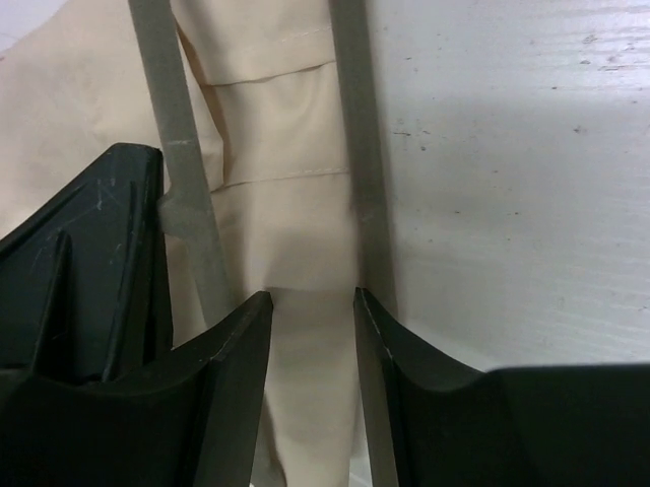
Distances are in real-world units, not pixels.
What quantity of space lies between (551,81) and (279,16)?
0.279 feet

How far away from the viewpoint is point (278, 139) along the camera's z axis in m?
0.146

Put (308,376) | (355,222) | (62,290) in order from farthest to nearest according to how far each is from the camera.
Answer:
(308,376) → (355,222) → (62,290)

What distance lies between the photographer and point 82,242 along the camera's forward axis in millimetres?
121

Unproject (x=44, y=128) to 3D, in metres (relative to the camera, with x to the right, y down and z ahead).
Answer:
(-0.149, -0.062, 0.209)

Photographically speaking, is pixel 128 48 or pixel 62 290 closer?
pixel 62 290

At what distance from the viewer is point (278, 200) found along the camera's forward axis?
151mm

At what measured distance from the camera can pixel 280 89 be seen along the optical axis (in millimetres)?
140

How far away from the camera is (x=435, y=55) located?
0.417 ft

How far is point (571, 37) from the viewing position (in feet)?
0.352

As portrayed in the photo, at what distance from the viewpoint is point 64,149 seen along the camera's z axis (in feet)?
0.670

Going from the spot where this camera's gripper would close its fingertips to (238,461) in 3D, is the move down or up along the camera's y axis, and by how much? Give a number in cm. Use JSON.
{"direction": "down", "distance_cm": 3.1}

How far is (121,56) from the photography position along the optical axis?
0.521 ft

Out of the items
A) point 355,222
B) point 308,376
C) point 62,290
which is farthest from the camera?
point 308,376

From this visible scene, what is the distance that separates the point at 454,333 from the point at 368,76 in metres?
0.098

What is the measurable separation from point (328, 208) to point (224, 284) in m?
0.046

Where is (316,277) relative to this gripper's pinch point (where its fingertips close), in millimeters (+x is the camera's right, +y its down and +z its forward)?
(1, -7, 6)

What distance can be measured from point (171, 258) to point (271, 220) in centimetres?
4.4

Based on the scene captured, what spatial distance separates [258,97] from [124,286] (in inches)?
3.12

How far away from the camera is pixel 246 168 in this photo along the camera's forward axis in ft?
0.506

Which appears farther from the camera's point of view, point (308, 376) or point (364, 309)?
point (308, 376)

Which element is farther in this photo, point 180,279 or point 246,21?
point 180,279

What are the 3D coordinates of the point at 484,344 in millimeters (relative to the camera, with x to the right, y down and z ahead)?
(57, 35, 145)

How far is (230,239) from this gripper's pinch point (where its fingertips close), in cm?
4.3

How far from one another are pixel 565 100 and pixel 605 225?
0.038m

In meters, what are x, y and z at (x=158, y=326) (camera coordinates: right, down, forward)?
(-0.059, 0.028, 0.140)

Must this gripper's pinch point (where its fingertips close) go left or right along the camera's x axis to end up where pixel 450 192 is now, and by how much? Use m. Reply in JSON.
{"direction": "right", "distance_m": 0.047}
